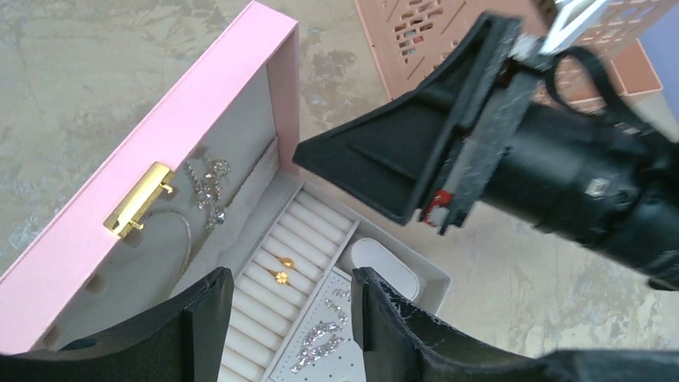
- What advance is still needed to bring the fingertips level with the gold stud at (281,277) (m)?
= 0.095
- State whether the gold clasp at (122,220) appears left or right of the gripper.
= left
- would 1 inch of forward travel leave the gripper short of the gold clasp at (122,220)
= no
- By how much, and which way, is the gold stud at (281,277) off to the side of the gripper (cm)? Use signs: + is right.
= -2.2
